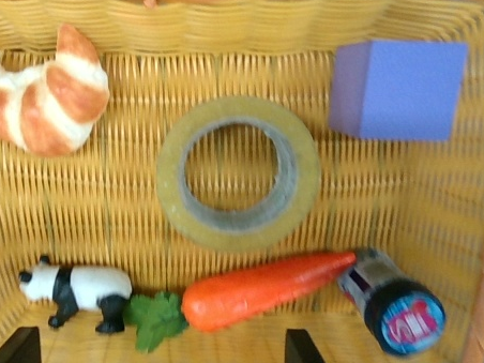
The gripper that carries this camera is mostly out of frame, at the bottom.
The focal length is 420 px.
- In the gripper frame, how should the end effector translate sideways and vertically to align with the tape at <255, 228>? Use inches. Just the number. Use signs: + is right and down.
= (+2, -1)
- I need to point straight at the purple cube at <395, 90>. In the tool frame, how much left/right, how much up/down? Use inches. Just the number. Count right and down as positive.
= (+6, -5)
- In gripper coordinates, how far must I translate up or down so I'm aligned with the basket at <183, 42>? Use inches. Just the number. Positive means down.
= -6
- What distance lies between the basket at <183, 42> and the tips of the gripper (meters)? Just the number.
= 0.22
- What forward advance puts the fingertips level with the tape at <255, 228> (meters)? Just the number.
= 0.14
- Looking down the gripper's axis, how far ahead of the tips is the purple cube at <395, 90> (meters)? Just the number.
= 0.11
